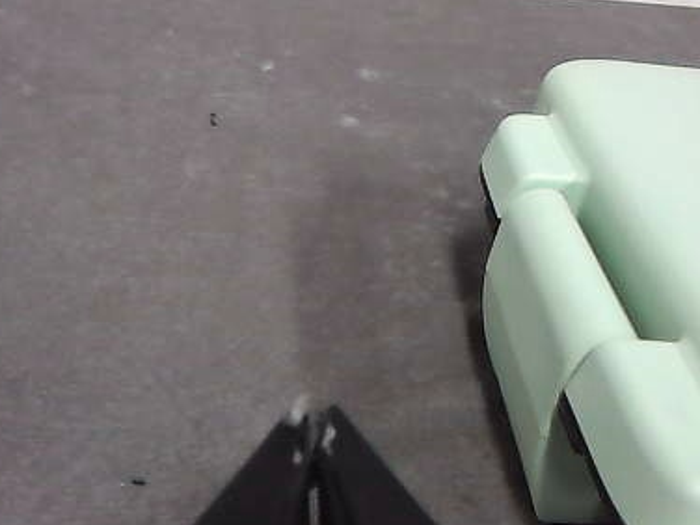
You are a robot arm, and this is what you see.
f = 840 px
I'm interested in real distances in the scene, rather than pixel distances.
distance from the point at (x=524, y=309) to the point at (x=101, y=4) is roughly 43.3 cm
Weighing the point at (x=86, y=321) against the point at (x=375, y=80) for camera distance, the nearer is the point at (x=86, y=321).
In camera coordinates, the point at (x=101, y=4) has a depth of 57.6 cm.
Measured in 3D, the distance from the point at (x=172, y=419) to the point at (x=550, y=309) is 12.5 cm.
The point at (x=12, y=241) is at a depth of 34.2 cm.
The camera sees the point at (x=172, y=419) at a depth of 27.5 cm.
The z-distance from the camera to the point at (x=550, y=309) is 24.1 cm.
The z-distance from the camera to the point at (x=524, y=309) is 26.0 cm.
